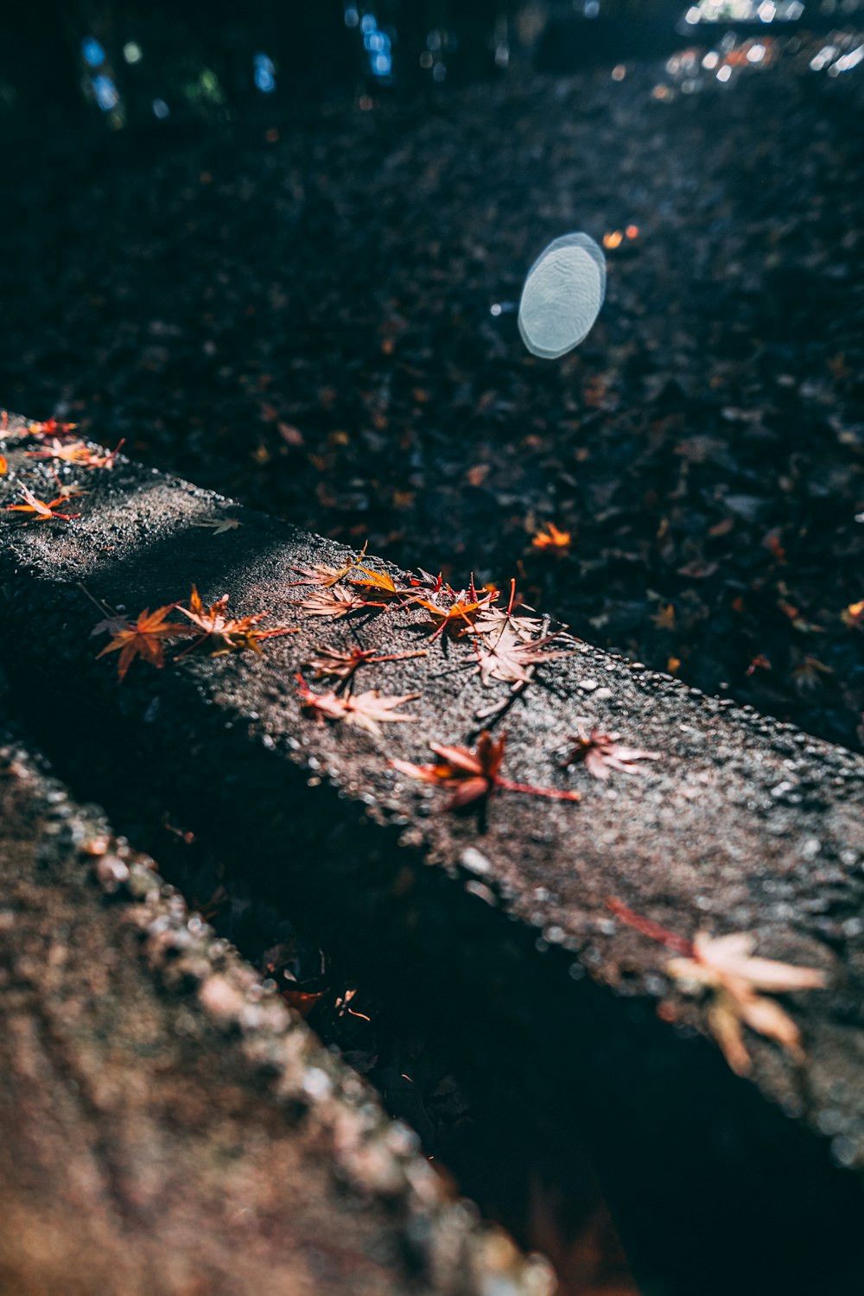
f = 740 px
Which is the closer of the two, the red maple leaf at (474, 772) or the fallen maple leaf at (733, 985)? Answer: fallen maple leaf
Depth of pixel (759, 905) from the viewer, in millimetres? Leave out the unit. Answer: 223
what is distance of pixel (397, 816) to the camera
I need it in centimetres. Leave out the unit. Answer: 24.4
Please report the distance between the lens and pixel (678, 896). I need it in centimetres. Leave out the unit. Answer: 22.6
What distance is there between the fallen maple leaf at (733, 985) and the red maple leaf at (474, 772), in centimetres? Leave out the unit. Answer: 10.1
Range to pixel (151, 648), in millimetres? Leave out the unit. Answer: 291
